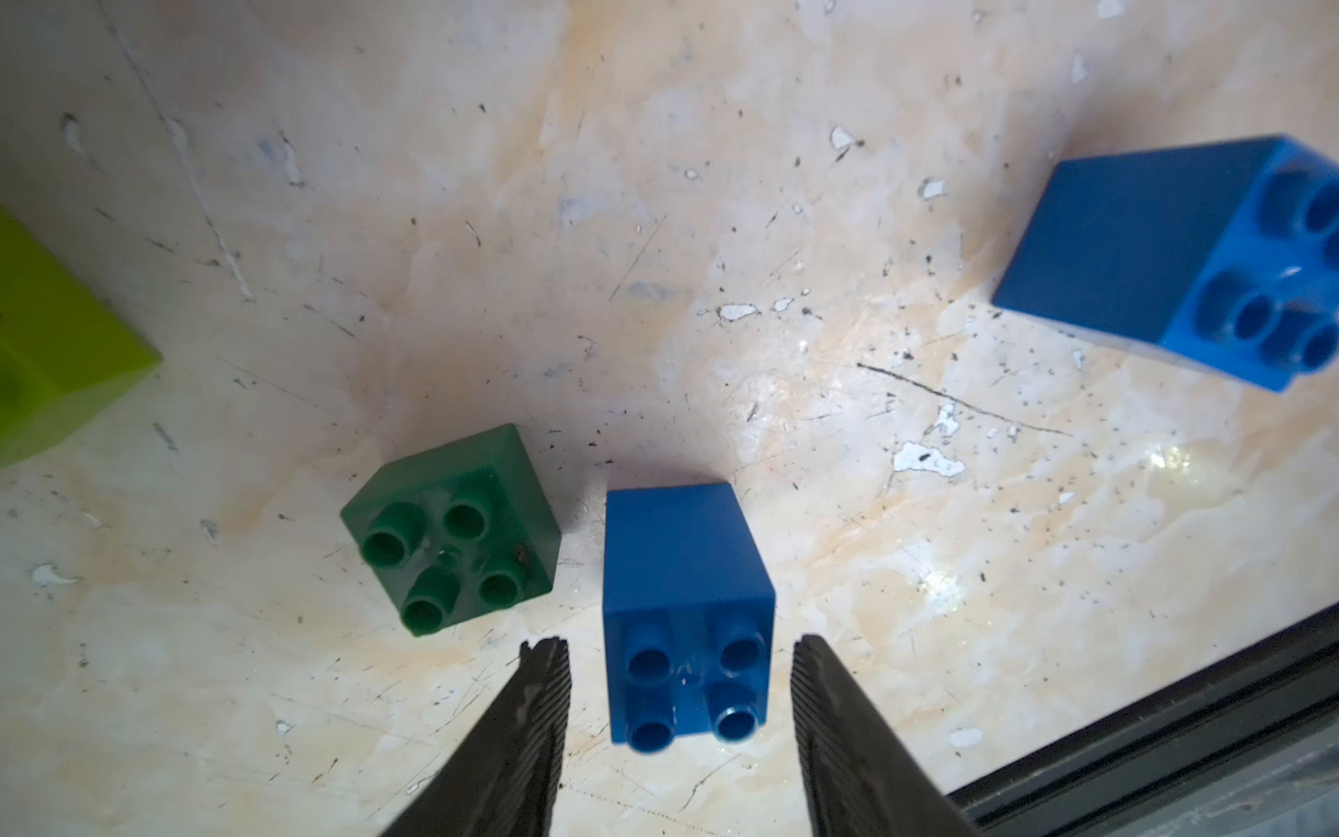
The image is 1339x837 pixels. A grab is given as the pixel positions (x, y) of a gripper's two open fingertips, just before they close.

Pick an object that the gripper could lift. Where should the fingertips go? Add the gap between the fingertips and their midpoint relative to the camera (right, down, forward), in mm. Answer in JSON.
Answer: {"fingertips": [[404, 402], [517, 610]], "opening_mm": 56, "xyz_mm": [-48, 25, 108]}

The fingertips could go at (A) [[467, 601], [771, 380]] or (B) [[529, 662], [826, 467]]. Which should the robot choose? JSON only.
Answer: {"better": "B", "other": "slips"}

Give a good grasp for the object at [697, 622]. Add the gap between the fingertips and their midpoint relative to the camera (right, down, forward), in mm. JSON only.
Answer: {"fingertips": [[559, 585], [781, 561]], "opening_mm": 53, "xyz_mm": [0, 38, 111]}

